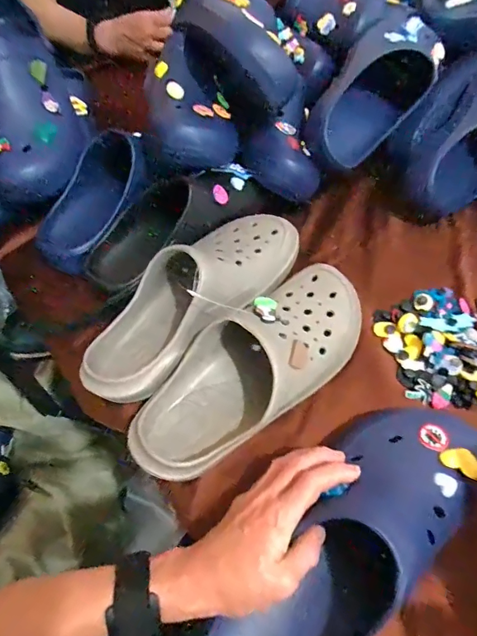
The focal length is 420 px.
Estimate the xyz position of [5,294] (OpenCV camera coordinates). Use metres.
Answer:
(-0.335, -0.034, 0.605)

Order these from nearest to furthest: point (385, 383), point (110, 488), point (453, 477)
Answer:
point (453, 477) → point (385, 383) → point (110, 488)

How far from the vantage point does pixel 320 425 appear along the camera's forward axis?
1.478 ft

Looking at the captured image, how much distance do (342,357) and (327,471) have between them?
14.3cm

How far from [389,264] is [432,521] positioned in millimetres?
357

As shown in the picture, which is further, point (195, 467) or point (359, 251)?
point (359, 251)

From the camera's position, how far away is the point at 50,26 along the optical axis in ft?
3.106

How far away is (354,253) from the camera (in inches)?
23.24

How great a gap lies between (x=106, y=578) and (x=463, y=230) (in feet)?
1.916

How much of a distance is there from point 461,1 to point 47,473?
107.9 cm

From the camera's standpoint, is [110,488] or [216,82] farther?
[110,488]

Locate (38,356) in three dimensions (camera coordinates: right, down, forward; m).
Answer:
(-0.340, 0.065, 0.716)

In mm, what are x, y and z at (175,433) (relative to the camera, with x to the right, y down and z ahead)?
(-64, 117, 428)

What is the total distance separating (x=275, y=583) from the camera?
30.4 cm

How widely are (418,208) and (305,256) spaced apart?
0.168m

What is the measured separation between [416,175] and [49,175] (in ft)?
1.675

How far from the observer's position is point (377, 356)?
479 millimetres

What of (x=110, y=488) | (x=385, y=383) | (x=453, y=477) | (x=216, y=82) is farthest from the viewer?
(x=110, y=488)

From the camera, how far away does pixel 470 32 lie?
620 mm

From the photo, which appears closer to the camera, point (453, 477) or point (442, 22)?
point (453, 477)

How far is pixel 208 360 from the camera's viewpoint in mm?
445

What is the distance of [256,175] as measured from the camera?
1.892 ft

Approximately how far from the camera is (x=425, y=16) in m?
0.632
